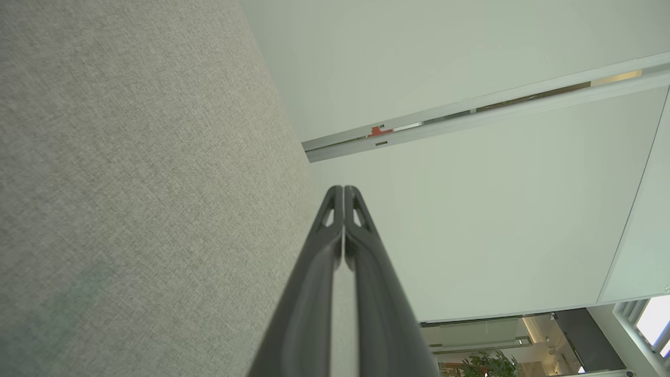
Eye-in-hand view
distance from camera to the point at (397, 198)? 33.5 in
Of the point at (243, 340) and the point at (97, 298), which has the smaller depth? The point at (97, 298)
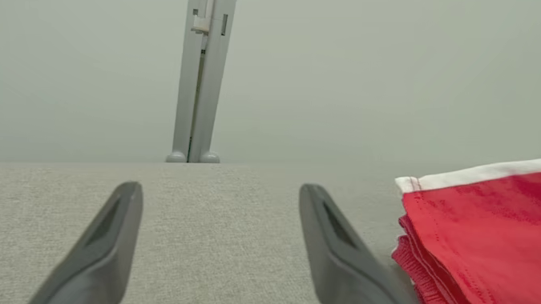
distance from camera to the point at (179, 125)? 28.7 in
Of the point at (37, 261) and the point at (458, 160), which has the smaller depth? The point at (37, 261)
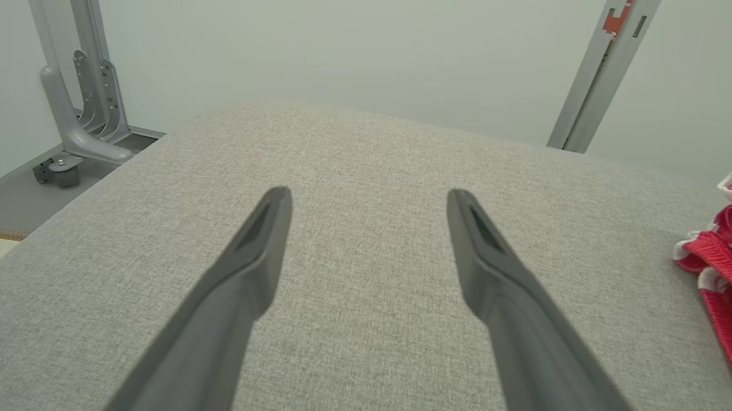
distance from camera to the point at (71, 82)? 35.2 in
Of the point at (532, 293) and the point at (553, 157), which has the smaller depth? The point at (532, 293)
